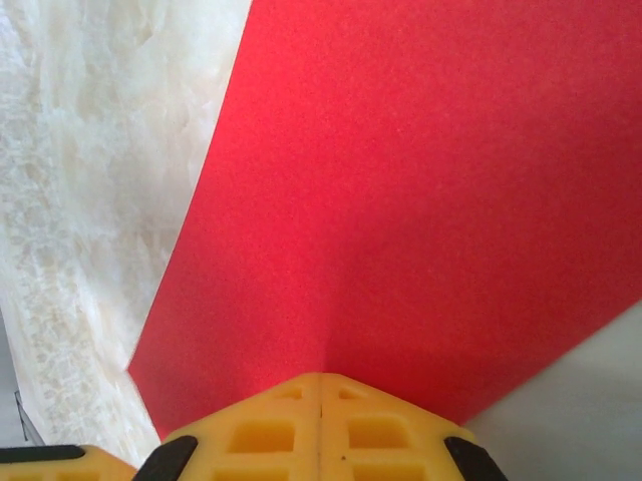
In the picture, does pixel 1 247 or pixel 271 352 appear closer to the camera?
pixel 271 352

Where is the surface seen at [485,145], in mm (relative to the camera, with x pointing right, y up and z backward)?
(27, 17, -66)

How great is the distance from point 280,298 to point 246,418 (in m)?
0.04

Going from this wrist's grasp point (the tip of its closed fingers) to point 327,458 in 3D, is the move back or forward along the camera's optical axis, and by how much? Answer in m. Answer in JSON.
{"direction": "back", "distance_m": 0.035}

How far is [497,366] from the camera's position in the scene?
7.1 centimetres

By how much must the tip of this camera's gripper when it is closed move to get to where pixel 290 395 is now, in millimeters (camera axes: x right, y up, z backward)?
(-7, 5, 13)

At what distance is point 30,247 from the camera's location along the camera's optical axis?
0.996 feet

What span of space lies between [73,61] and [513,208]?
0.659ft

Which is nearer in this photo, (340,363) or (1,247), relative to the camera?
(340,363)

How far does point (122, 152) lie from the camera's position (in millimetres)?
161

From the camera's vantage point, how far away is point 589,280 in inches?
2.35

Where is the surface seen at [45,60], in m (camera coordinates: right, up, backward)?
(-0.144, 0.096, -0.204)

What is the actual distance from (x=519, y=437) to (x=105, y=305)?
205 millimetres

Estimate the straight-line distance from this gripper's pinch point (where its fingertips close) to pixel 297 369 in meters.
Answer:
0.01

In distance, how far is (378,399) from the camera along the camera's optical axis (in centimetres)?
7.6

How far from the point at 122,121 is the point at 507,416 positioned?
0.16 m

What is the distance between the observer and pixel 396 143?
76 mm

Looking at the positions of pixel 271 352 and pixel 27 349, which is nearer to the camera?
pixel 271 352

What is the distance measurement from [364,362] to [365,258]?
0.03 meters

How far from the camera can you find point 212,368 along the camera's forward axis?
138 millimetres

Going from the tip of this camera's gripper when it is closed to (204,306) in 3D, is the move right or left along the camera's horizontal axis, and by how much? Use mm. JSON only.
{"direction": "left", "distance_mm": 40}

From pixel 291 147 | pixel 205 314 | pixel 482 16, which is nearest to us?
pixel 482 16

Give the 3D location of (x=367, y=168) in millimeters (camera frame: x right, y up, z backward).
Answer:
(9, 16, -81)

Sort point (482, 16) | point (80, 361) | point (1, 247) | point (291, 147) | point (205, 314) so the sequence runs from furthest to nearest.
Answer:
point (1, 247)
point (80, 361)
point (205, 314)
point (291, 147)
point (482, 16)

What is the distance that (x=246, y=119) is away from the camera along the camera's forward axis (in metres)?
0.11

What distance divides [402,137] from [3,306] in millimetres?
543

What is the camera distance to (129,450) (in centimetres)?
22.8
